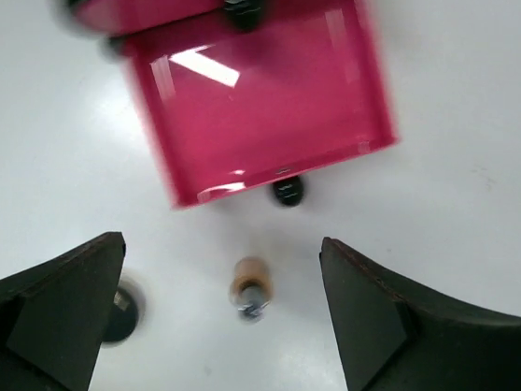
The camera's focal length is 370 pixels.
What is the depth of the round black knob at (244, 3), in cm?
19.9
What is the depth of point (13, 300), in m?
0.079
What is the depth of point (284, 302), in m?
0.371
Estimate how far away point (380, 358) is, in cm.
8.8
